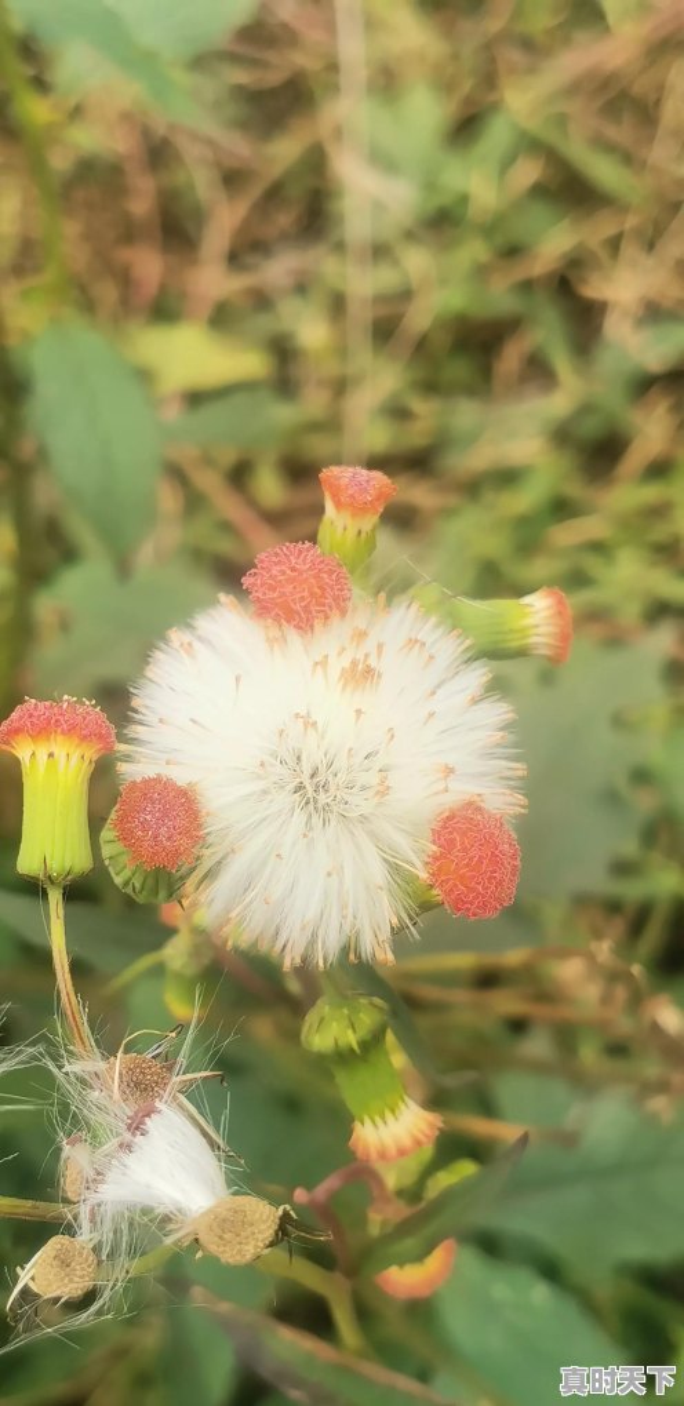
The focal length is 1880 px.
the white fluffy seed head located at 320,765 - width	27 millimeters
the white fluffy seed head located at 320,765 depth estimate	130 millimeters
